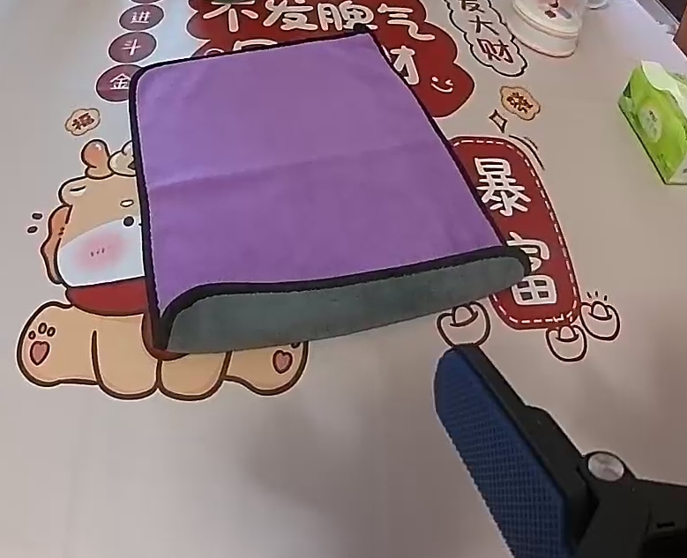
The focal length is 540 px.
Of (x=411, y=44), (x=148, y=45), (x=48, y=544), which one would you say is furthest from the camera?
(x=411, y=44)

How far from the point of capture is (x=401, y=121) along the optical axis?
20.39 inches

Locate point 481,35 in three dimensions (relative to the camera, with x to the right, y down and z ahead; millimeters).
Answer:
(194, -301, 641)

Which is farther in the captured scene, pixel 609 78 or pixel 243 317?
pixel 609 78

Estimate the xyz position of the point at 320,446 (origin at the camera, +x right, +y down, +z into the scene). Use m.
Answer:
(-0.011, 0.110, 0.348)

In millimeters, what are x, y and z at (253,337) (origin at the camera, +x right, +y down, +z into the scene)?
(-61, 40, 369)

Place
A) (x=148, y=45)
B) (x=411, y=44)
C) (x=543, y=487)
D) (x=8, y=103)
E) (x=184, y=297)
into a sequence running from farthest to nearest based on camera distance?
1. (x=411, y=44)
2. (x=148, y=45)
3. (x=8, y=103)
4. (x=184, y=297)
5. (x=543, y=487)

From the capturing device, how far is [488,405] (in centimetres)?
10.3

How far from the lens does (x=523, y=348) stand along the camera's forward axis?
40.9 cm

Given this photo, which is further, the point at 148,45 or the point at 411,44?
the point at 411,44

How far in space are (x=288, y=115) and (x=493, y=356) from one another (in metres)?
0.290

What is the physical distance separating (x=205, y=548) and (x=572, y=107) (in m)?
0.581

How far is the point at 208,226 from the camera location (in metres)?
0.419

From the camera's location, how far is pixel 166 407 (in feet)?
1.126

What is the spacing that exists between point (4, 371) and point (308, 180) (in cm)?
29.0

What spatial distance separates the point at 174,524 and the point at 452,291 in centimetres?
25.3

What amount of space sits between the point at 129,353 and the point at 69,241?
115 mm

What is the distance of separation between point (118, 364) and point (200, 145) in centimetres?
21.5

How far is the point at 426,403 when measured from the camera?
375 millimetres

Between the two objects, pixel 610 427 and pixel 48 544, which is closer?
pixel 48 544

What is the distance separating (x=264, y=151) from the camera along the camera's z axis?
47.2 centimetres

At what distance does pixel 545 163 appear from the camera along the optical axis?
1.723 ft

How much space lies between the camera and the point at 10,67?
0.497m
